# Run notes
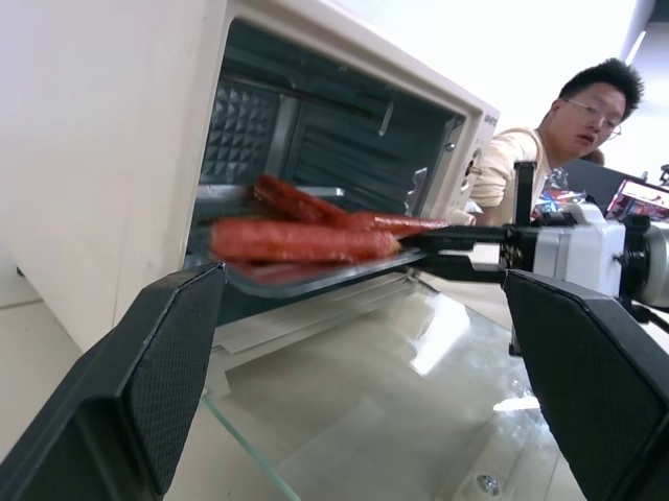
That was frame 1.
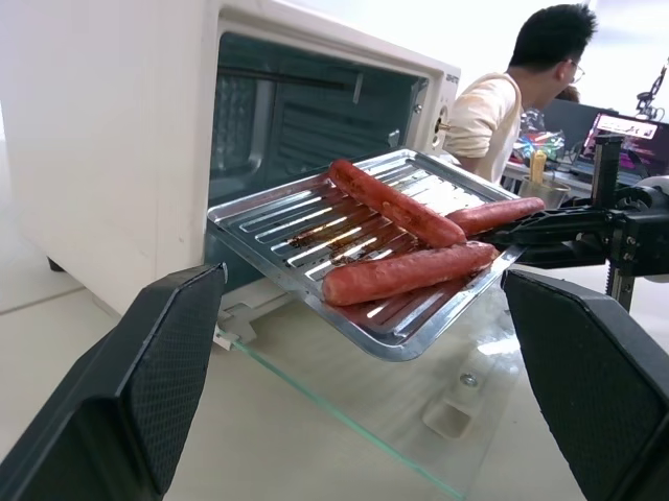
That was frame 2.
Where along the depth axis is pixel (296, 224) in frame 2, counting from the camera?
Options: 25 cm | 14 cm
25 cm
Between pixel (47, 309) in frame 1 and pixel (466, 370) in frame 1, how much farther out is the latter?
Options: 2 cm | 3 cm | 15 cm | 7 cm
7 cm
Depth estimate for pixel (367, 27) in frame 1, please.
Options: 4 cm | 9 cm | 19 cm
19 cm
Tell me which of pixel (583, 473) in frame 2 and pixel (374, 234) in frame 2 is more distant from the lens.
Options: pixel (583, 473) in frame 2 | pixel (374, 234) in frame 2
pixel (374, 234) in frame 2
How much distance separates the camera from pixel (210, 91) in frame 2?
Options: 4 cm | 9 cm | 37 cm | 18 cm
18 cm
